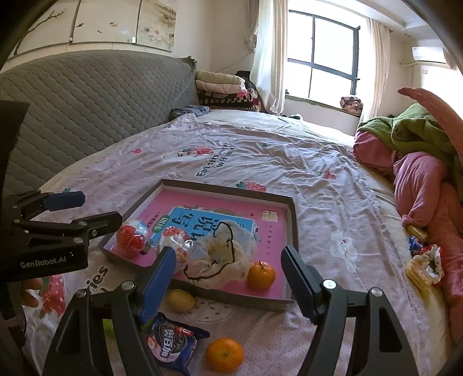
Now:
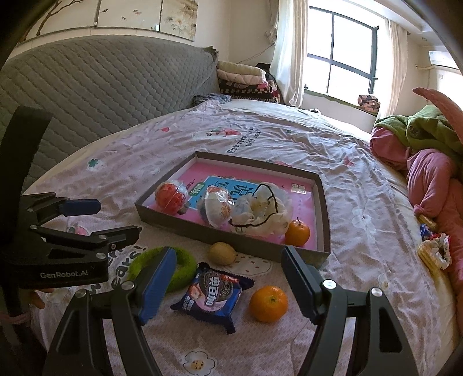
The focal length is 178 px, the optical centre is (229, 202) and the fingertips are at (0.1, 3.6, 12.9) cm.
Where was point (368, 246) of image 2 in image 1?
[346, 279]
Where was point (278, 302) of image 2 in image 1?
[231, 357]
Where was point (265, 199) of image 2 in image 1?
[224, 241]
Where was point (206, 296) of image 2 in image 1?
[161, 347]
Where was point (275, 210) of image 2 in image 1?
[232, 258]
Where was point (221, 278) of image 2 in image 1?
[175, 330]
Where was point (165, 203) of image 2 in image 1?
[124, 247]
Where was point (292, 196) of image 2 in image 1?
[261, 226]
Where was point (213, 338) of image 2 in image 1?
out of view
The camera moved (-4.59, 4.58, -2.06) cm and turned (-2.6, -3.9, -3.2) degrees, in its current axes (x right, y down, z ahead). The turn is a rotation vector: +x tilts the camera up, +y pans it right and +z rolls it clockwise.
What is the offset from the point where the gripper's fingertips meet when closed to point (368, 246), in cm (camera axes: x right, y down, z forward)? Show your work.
Match in image 1: (346, 279)
Lens distortion: too large to triangulate
Depth by eye ≈ 23.0 cm
Right of the camera ≈ 23.8 cm
Down from the camera ≈ 7.7 cm
Offset = (right, down, depth) - fingertips = (23.8, 7.7, 23.0) - (0.1, 3.6, 12.9) = (23.7, 4.1, 10.1) cm
Between the fingers? no
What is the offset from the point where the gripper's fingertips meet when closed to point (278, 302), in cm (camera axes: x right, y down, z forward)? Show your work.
Match in image 1: (231, 357)
Lens distortion: too large to triangulate
Depth by eye ≈ 15.1 cm
Right of the camera ≈ 4.8 cm
Down from the camera ≈ 10.0 cm
Offset = (right, down, depth) - fingertips = (4.8, 10.0, 15.1) - (0.1, 3.6, 12.9) = (4.7, 6.4, 2.2) cm
Between the fingers? no
